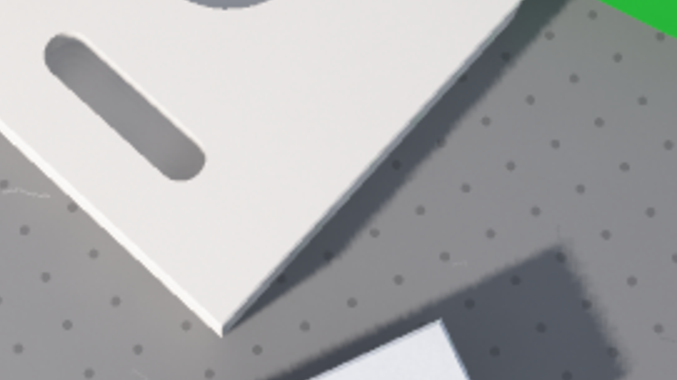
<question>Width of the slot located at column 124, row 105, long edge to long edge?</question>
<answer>9 millimetres</answer>
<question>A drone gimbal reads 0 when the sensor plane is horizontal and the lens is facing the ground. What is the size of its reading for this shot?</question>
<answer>13°</answer>
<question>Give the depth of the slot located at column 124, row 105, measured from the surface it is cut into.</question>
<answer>7 millimetres</answer>
